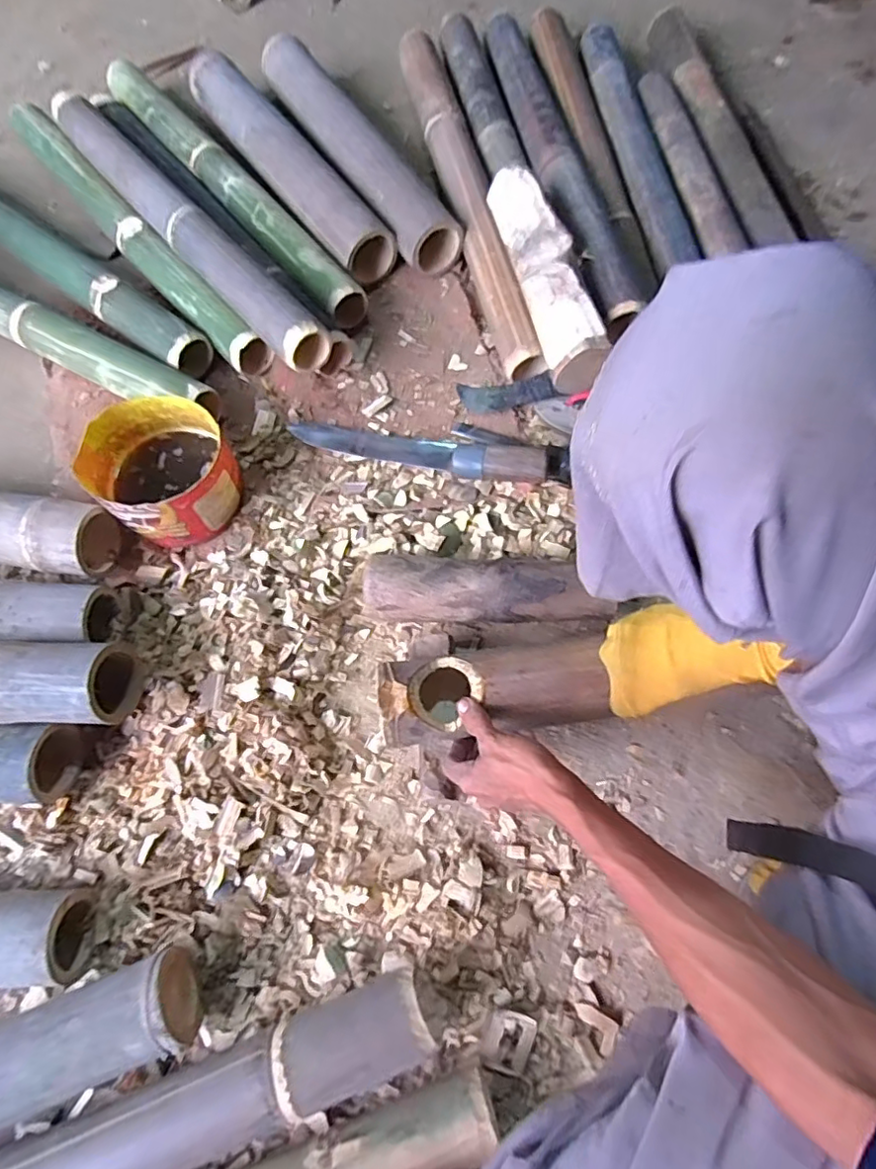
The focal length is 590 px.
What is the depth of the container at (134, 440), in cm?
69.5
